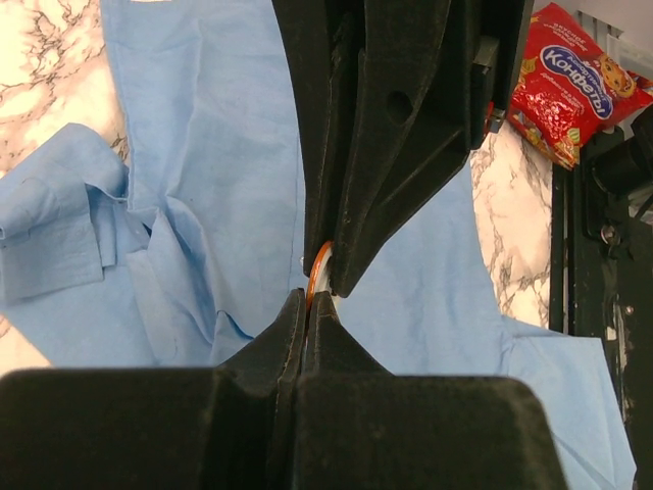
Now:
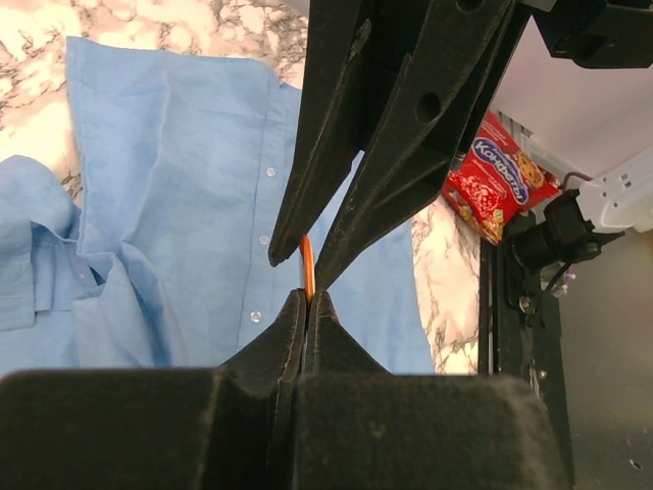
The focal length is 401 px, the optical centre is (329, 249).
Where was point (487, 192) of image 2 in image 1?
[559, 109]
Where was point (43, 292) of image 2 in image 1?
[107, 249]
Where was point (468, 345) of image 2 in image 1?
[538, 281]
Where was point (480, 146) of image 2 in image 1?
[550, 56]
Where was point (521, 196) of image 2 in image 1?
[604, 109]
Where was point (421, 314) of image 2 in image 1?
[483, 251]
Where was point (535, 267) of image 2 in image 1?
[621, 192]
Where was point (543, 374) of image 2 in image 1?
[629, 310]
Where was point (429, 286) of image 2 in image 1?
[491, 220]
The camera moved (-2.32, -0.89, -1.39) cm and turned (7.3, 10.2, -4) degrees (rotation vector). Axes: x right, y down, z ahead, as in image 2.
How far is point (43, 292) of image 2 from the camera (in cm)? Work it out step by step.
In image 1: (107, 249)
Lens distortion: small
Without the rotation = (107, 249) rotated by (-7.3, -10.2, 4) degrees = (-1, 283)
Parallax in x = -1 − 43 = -44 px
Pixels from centre = -1 − 329 = -330 px
Depth = (focal length × move right − pixels from centre × move ahead) / parallax = (401 × (-2.32) − (-330) × (-1.39)) / (-44) = (-930.32 − 458.7) / (-44) = -1389.02 / (-44) = 31.6 cm
